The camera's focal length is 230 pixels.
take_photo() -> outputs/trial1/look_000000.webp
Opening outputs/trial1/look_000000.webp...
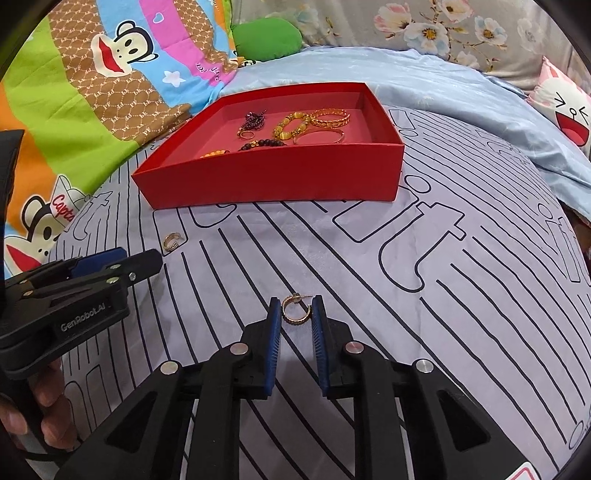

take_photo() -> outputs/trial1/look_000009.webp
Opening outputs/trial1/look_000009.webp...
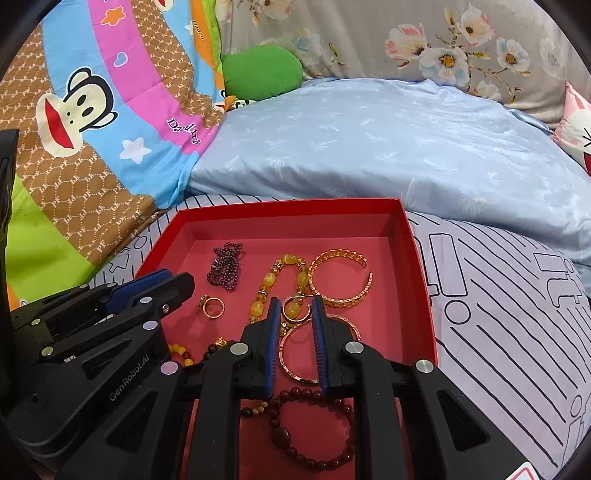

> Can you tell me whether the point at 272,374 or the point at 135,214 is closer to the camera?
the point at 272,374
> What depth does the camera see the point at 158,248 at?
206 mm
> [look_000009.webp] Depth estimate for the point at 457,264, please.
181 mm
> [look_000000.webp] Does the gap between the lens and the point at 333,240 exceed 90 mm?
yes
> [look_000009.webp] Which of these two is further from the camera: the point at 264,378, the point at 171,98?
the point at 171,98
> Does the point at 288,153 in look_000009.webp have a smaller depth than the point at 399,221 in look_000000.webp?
no
